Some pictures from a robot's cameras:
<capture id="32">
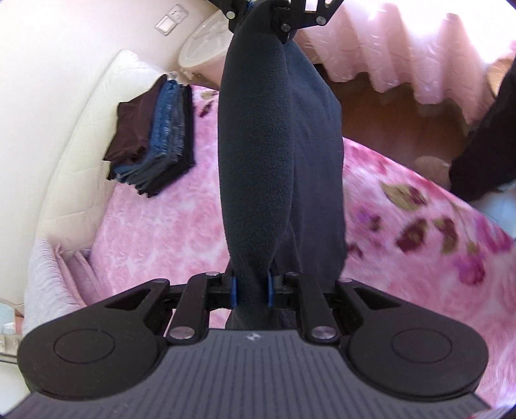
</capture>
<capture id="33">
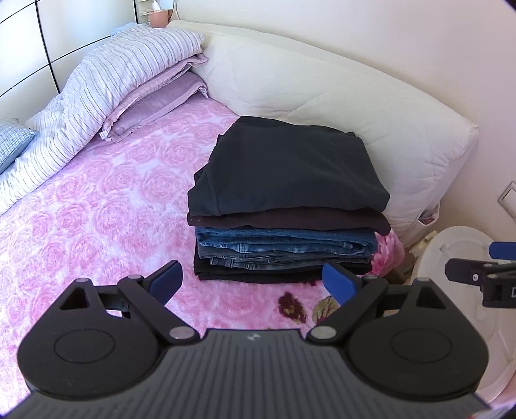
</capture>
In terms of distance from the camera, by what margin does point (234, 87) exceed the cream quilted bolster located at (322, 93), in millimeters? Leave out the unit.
225
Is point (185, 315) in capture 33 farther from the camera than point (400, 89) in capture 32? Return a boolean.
False
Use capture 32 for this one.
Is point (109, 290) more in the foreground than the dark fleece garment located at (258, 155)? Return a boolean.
False
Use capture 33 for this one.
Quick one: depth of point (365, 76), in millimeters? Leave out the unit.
489
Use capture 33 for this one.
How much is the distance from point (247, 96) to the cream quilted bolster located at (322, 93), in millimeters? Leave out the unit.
290
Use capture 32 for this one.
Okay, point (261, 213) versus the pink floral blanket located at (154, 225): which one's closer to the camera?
point (261, 213)
